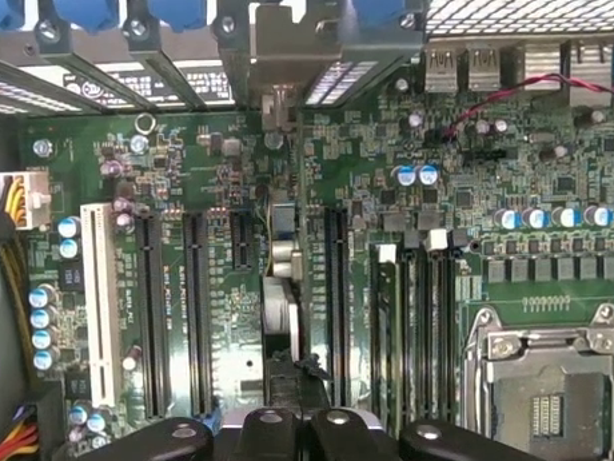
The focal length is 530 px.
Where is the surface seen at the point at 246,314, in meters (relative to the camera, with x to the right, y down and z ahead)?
(-0.027, 0.037, 0.233)

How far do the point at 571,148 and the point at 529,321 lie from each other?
79 millimetres

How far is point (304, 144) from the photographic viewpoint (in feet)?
0.75

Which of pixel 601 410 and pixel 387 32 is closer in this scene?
pixel 387 32

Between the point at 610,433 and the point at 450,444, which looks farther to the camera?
the point at 610,433

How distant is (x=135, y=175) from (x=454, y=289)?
14.9cm

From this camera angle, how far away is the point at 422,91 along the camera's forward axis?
22.5 cm

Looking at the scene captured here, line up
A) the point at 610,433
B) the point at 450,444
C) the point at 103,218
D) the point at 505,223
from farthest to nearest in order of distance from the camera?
the point at 610,433 > the point at 505,223 > the point at 103,218 > the point at 450,444

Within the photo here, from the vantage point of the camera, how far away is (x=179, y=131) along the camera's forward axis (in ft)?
0.73

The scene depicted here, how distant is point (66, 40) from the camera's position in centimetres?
11.4

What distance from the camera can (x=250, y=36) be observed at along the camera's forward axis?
0.12m

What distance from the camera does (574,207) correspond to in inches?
9.52

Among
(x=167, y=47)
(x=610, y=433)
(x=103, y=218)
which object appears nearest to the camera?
(x=167, y=47)

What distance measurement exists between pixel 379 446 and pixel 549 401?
0.18m

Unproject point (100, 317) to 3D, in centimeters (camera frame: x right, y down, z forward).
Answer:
(-8.7, 3.6, 21.6)

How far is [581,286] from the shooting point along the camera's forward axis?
24.6 cm

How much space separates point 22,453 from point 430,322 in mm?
177

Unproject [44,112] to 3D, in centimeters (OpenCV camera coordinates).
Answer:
(-10.7, -4.8, 20.5)

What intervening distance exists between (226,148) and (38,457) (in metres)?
0.15

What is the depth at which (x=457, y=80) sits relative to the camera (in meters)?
0.22

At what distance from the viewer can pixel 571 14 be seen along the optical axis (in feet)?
0.57

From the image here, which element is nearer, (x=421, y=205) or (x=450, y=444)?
(x=450, y=444)

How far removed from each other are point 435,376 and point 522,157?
105 millimetres
